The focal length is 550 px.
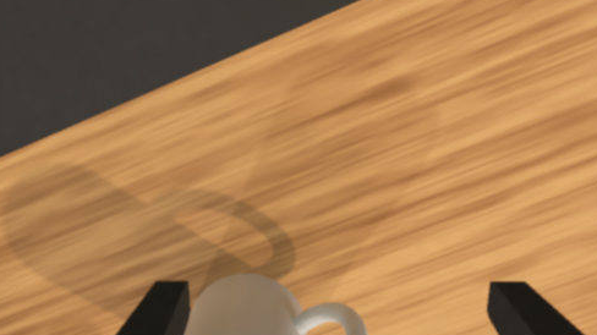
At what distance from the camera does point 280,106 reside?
29.0 cm

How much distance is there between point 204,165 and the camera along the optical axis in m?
0.30

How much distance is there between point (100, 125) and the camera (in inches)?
11.50

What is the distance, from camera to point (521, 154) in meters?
0.30

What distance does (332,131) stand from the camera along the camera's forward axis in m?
0.29

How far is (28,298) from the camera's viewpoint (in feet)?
1.05

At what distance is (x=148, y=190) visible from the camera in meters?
0.30

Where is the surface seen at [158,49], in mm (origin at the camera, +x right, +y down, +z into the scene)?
(-72, -60, 282)

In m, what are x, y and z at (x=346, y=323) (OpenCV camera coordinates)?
(0.023, 0.074, 0.260)

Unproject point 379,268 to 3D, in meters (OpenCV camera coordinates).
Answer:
(0.046, 0.057, 0.314)

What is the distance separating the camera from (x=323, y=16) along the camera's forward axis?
10.97 inches

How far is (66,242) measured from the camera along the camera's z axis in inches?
12.18
